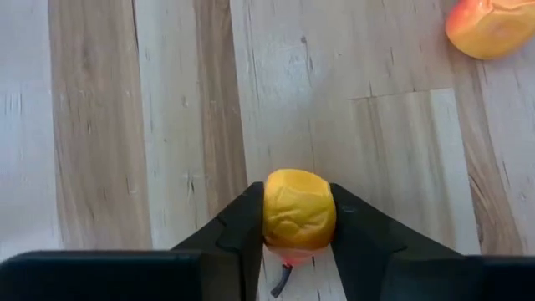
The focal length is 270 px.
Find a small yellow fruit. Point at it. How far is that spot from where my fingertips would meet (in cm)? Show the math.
Where the fingertips would meet: pixel (294, 200), depth ≈ 11.0 cm
Small yellow fruit: pixel (299, 208), depth ≈ 8.7 cm
Forward = object depth − fingertip depth = 8.7 − 11.0 = -2.3 cm
Right of the fingertips ≈ 0.0 cm
Down from the fingertips ≈ -0.1 cm
Distance = √(forward² + right² + down²) = √((-2.3)² + 0.0² + (-0.1)²) = 2.3 cm
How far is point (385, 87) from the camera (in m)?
0.11
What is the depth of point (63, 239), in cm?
12.1
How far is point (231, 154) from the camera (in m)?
0.12
